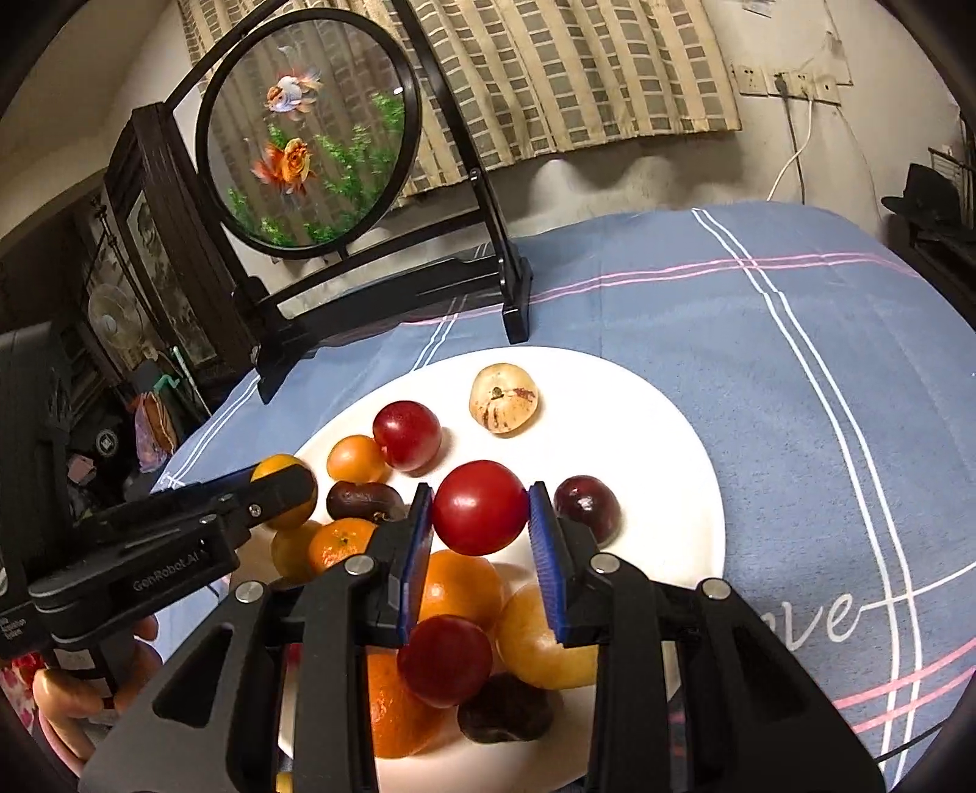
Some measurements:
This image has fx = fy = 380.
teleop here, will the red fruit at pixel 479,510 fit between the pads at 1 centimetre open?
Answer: nope
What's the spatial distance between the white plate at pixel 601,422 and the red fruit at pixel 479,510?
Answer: 10.5 centimetres
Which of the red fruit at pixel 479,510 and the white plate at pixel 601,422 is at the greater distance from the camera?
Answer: the white plate
